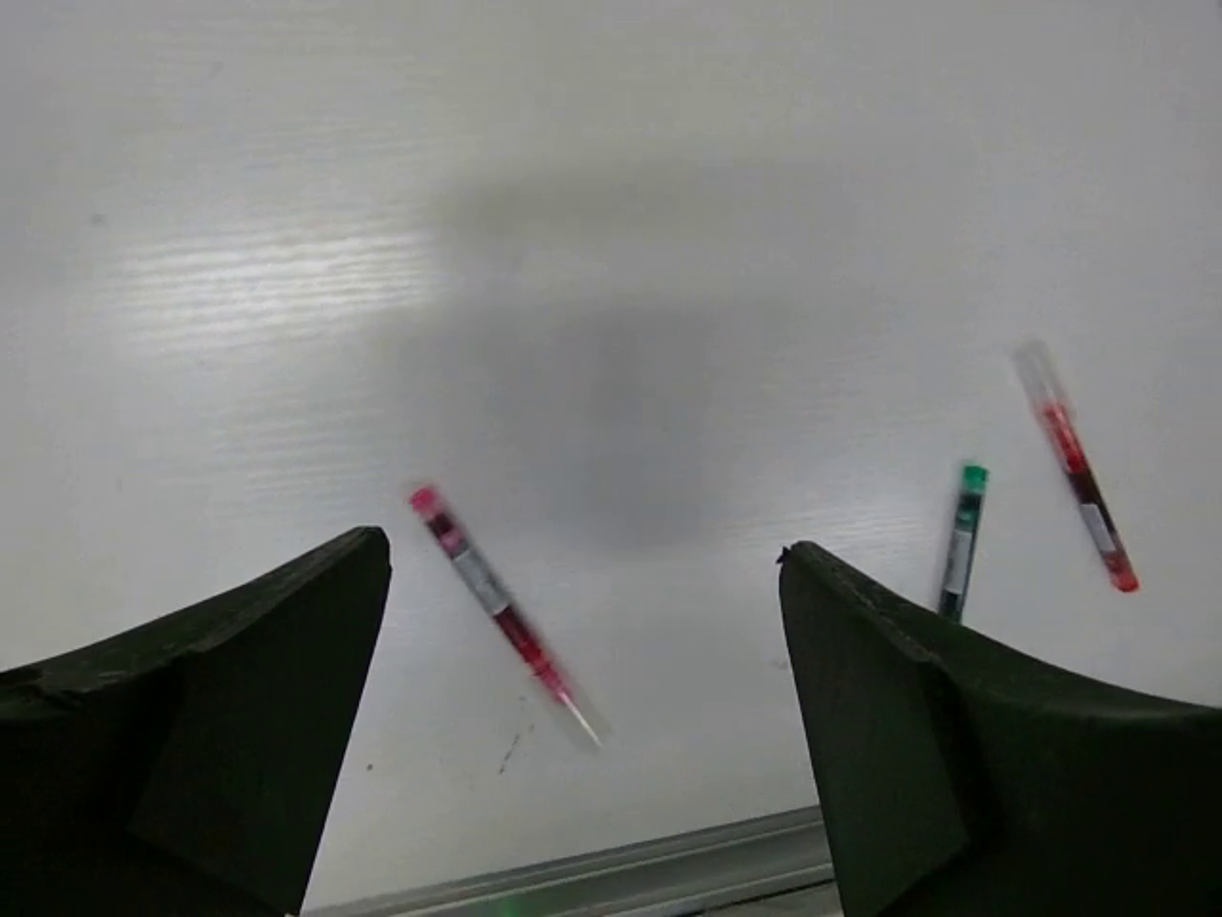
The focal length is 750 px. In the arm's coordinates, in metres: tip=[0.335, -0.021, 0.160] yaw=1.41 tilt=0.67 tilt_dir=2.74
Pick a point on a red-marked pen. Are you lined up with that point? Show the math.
Red-marked pen: at (1037, 373)
Going straight down, the gripper lands at: (525, 419)
Offset right in the image ≈ 0.225 m
Offset up in the image ≈ 0.015 m
Image right, in the arm's axes = (cos(yaw), sin(yaw)) = (cos(1.41), sin(1.41)) = (0.160, 0.987)
Image up, in the arm's axes = (-sin(yaw), cos(yaw)) = (-0.987, 0.160)
Move = offset right × image right + offset up × image up = 0.225 × (0.160, 0.987) + 0.015 × (-0.987, 0.160) = (0.021, 0.224) m
Target = tip + move = (0.335, -0.021) + (0.021, 0.224) = (0.356, 0.203) m
Distance to move = √(0.021² + 0.224²) = 0.225 m
Lined up (within 0.02 m)? 0.225 ≥ 0.02, so no
